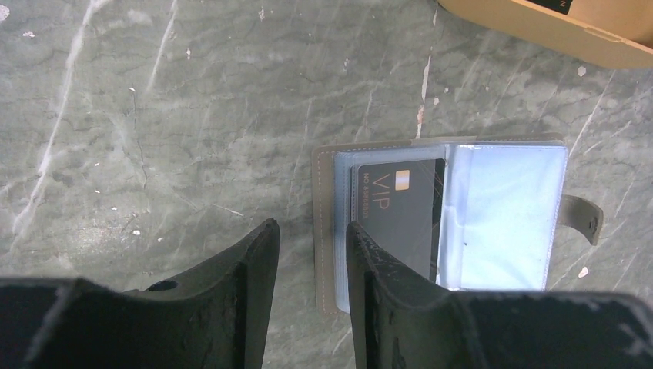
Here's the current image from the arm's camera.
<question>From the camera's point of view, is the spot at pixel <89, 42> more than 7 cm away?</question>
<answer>yes</answer>
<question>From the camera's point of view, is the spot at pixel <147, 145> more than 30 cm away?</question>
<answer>no</answer>
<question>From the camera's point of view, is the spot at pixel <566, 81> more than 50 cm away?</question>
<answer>no</answer>
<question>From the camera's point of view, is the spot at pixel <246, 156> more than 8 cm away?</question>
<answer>yes</answer>
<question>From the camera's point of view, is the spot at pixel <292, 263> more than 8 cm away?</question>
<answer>yes</answer>
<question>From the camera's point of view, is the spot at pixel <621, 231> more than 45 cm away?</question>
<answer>no</answer>
